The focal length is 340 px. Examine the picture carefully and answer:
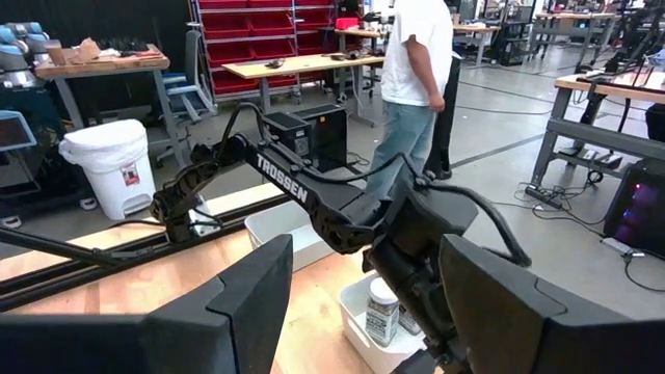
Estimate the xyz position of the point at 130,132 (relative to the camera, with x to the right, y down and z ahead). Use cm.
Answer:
(-132.9, -36.8, 217.7)

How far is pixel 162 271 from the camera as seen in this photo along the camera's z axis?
2.308 feet

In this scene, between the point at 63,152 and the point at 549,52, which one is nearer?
the point at 63,152

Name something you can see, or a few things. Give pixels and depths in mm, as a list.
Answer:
- white-capped jar (381,313): 508 mm

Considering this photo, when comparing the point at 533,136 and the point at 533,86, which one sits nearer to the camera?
the point at 533,136

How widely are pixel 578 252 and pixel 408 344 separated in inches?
77.59

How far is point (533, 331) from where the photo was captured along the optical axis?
6.2 centimetres

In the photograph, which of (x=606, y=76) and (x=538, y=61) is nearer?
(x=606, y=76)

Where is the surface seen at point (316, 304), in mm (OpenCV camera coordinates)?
(-33, 215, 624)

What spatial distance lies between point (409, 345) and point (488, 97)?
505.7cm

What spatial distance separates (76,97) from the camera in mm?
2245

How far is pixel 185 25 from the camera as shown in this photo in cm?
376.7

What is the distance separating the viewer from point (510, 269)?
0.078 m

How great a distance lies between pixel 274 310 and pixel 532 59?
24.250 ft

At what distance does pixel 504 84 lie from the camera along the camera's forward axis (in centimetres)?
524.5

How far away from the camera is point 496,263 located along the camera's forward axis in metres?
0.081

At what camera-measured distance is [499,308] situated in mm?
72

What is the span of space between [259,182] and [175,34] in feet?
7.080
